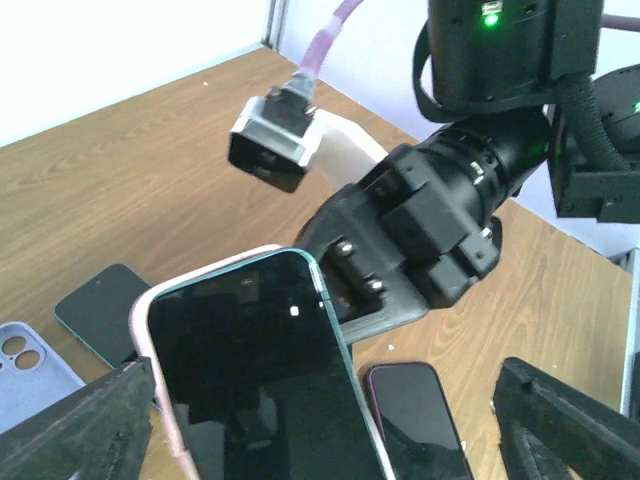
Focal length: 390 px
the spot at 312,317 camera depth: 158 mm
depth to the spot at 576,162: 188 mm
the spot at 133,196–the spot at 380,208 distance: 347 mm
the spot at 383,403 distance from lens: 349 mm
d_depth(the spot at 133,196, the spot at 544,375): 353 mm
